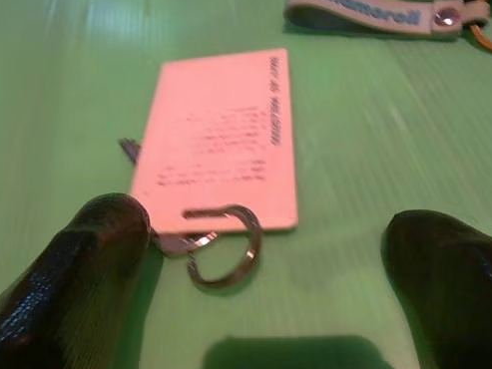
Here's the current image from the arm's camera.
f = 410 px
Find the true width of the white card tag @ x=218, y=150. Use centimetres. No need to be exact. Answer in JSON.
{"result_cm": 5}
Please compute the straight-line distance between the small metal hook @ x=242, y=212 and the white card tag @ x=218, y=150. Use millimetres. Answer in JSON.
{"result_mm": 27}
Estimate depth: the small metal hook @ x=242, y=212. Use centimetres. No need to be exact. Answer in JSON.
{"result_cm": 12}
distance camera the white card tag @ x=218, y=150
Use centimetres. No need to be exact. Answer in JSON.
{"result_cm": 13}
